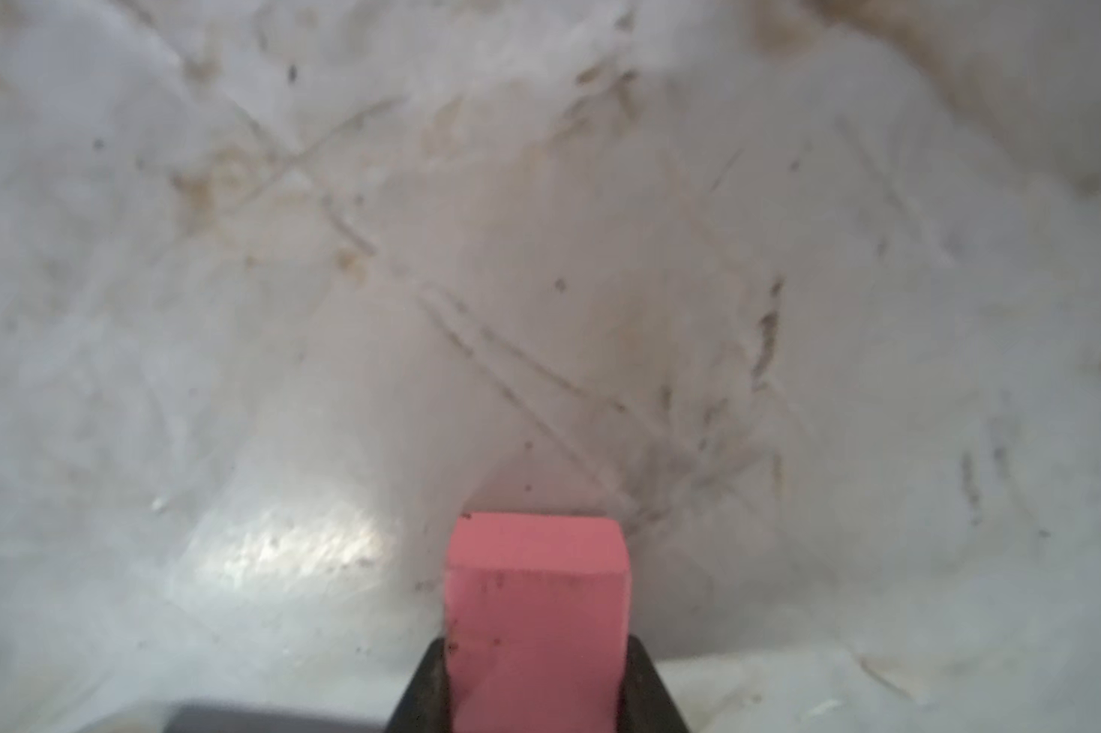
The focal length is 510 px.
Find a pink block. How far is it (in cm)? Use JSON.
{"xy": [539, 577], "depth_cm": 7.6}
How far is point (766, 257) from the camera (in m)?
0.080
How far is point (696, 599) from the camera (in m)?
0.097
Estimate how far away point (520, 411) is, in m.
0.086
